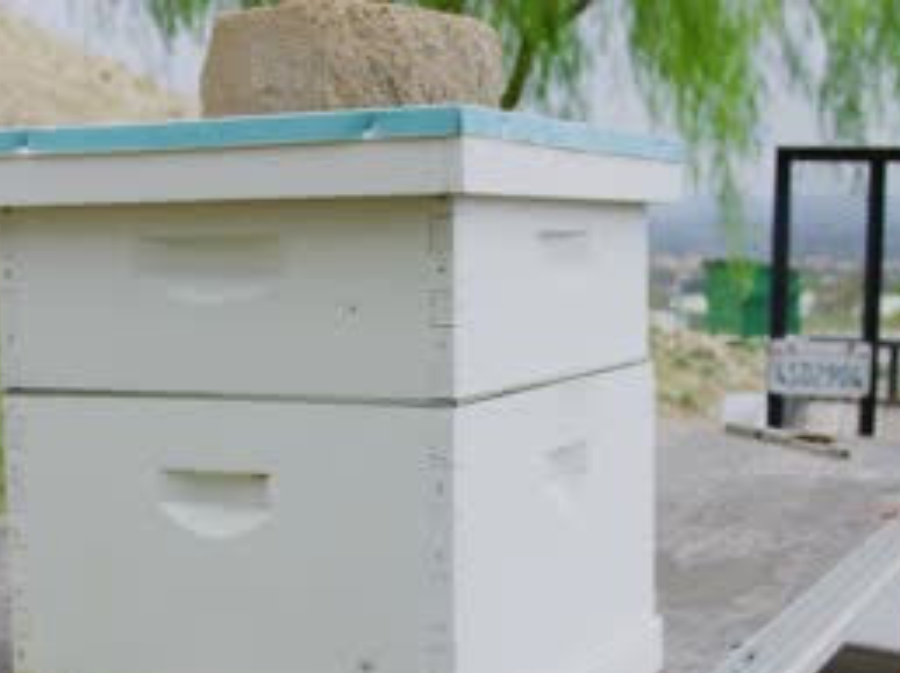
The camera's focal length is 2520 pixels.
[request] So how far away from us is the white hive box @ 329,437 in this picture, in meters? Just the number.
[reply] 2.047
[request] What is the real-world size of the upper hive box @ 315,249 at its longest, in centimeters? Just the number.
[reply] 53.0
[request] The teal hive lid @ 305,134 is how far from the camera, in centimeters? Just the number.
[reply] 199.4
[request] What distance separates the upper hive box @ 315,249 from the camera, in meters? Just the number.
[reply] 2.045
